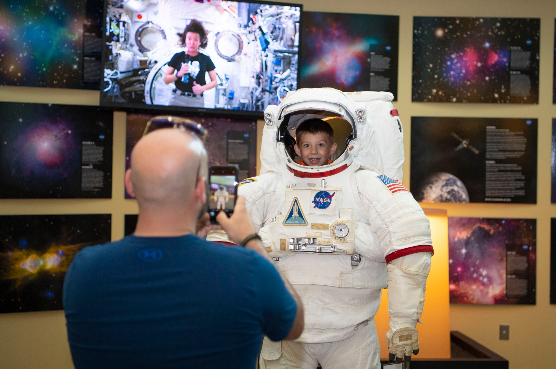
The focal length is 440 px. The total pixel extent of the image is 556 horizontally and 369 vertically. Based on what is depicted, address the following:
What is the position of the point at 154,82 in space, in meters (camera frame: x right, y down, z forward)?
(-0.89, -0.74, 3.12)

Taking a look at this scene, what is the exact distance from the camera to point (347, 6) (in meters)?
3.56

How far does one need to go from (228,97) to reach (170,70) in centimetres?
45

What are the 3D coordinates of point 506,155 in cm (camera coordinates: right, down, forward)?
(185, -24, 353)

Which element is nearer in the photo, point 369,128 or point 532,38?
point 369,128

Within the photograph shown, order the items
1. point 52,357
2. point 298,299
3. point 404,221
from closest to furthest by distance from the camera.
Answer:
point 298,299, point 404,221, point 52,357

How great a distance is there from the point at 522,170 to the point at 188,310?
11.2 ft

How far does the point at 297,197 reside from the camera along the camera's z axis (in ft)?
6.88

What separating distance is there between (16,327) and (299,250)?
97.2 inches

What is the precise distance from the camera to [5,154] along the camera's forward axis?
3.17 m

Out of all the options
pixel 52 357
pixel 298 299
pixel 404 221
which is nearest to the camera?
pixel 298 299

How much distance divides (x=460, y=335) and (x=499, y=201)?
1.11 metres

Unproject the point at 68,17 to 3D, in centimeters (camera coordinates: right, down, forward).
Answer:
(-155, -124, 323)

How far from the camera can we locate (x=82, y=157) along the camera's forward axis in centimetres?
329

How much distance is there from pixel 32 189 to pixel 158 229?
8.86 ft

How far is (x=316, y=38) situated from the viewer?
3.52m

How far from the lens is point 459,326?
3.54 metres

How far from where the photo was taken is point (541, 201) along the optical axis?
11.6 ft

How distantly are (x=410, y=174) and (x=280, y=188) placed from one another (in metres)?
1.74

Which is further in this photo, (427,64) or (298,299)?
(427,64)

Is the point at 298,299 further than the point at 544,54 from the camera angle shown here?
No

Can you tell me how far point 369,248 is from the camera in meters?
1.99

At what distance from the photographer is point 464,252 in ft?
11.6
